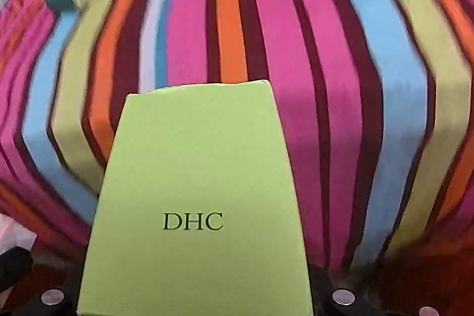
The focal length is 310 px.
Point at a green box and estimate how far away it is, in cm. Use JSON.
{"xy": [198, 250], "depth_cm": 7.7}
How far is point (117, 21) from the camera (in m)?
0.24
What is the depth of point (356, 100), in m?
0.15
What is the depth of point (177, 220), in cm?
8.3
